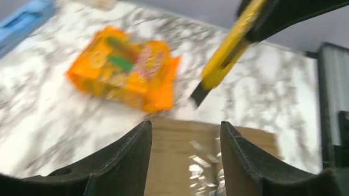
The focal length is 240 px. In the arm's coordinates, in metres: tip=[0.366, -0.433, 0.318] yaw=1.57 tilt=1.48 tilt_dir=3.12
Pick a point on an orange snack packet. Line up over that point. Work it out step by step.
Orange snack packet: pixel (123, 69)
Going straight down, the gripper lands at: (171, 177)
Error right in the image ≈ -0.086 m
Error up in the image ≈ 0.205 m
Image right, in the arm's axes = (cos(yaw), sin(yaw)) = (cos(1.57), sin(1.57)) = (0.001, 1.000)
Image up, in the arm's axes = (-sin(yaw), cos(yaw)) = (-1.000, 0.001)
Move = error right × image right + error up × image up = -0.086 × (0.001, 1.000) + 0.205 × (-1.000, 0.001) = (-0.205, -0.086) m
New position = tip + move = (0.366, -0.433) + (-0.205, -0.086) = (0.161, -0.519) m
Length of the move = √((-0.205)² + (-0.086)²) = 0.222 m
Lined up before the move (within 0.02 m)? 0.222 ≥ 0.02, so no
